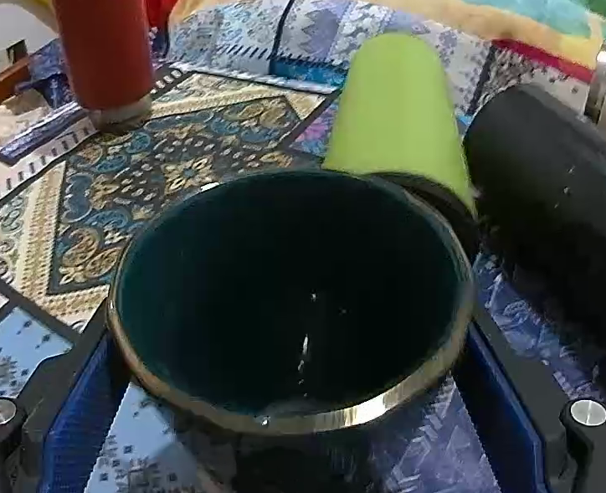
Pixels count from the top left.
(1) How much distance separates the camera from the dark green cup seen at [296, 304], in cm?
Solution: The camera is 15.2 centimeters from the dark green cup seen at [296, 304].
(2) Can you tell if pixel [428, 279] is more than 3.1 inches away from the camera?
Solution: Yes
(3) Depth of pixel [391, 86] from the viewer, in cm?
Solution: About 23.3 centimeters.
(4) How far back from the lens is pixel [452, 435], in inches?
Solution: That's 6.5 inches.
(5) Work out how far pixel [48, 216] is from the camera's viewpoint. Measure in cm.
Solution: 26.2 centimeters.
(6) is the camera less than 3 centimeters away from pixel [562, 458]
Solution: No
